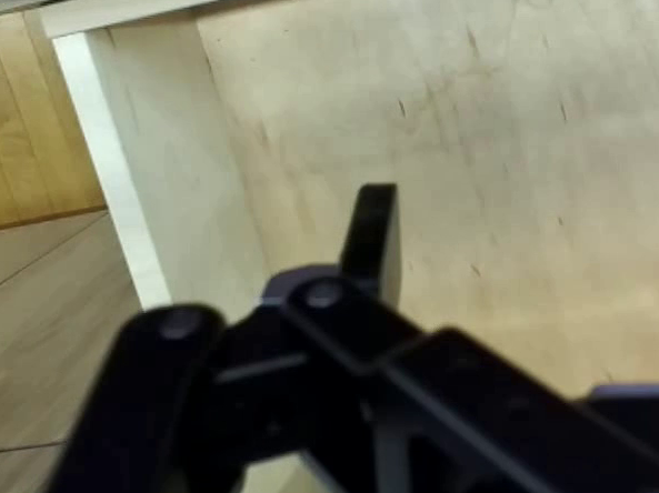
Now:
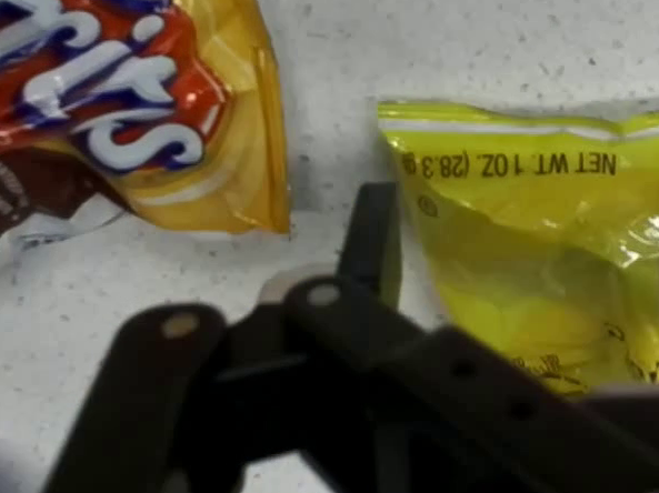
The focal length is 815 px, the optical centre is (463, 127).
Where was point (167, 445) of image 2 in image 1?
on the gripper
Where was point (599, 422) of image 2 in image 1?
on the gripper
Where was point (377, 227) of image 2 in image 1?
on the gripper
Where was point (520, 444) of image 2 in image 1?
on the gripper
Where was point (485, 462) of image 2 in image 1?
on the gripper
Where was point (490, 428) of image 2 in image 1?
on the gripper
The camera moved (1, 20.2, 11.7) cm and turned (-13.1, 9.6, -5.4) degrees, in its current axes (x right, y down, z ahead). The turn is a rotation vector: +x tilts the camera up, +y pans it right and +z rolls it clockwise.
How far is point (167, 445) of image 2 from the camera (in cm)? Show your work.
Match in image 1: it moves with the camera, so can't triangulate
Depth by eye ≈ 8.7 cm
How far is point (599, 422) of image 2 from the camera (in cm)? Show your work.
Match in image 1: it moves with the camera, so can't triangulate
Depth by eye ≈ 8.2 cm
